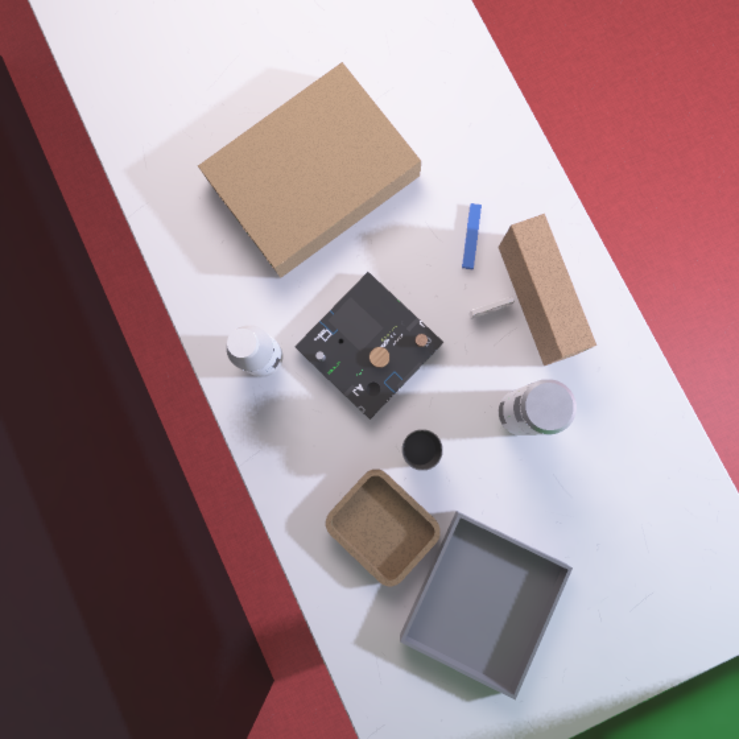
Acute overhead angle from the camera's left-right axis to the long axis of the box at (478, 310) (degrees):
19
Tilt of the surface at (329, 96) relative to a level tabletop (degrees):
0
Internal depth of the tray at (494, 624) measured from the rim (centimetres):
2
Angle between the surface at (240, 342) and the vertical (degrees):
90
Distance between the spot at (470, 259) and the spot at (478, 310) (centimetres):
7
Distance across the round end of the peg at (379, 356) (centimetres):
2
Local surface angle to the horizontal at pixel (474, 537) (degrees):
0
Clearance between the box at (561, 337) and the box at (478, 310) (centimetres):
1
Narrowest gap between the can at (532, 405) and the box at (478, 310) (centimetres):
10
